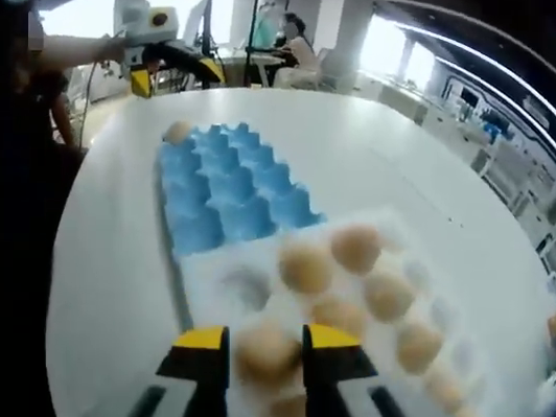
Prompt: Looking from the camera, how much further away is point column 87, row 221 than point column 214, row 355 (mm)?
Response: 152

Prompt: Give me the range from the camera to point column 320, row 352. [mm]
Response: 75

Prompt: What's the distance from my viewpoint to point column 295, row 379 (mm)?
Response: 103

